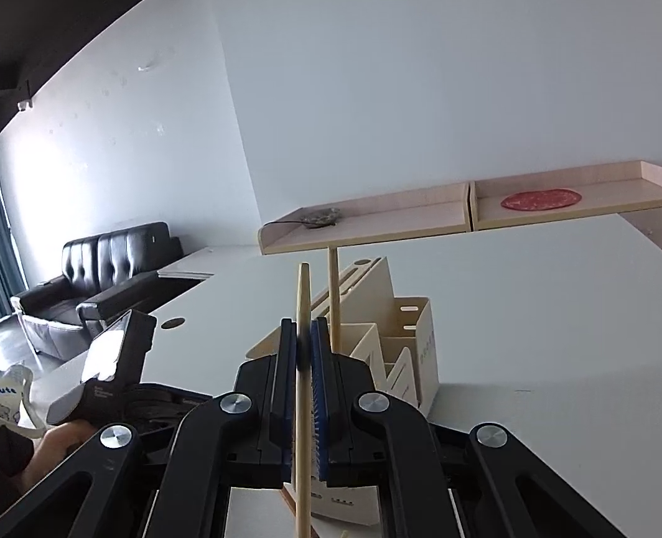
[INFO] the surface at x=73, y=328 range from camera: 197 cm.
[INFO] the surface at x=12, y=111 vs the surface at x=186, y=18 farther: The surface at x=12, y=111.
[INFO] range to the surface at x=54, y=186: 296 cm.
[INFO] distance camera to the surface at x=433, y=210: 142 cm.
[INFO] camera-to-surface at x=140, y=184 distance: 246 cm.
